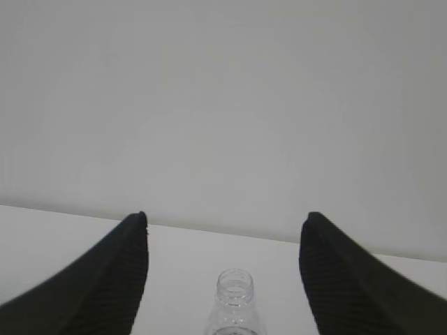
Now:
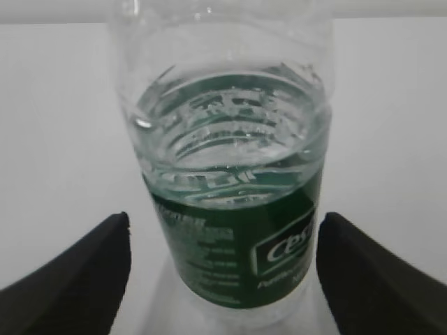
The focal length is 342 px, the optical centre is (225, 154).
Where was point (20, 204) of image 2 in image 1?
out of view
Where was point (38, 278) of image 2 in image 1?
on the gripper
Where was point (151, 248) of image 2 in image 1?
out of view
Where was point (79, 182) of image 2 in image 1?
out of view
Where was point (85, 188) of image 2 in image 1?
out of view
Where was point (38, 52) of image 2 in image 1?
hidden
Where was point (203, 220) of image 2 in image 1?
out of view
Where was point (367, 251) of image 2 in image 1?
on the gripper
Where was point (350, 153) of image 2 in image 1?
out of view
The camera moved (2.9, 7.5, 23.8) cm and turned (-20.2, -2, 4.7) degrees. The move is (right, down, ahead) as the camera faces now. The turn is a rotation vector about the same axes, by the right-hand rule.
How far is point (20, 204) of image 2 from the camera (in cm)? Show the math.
Match in image 1: out of view, so can't triangulate
Depth by eye: about 20.9 cm
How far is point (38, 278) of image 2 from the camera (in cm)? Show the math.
Match in image 1: it moves with the camera, so can't triangulate
Depth by eye: about 7.8 cm
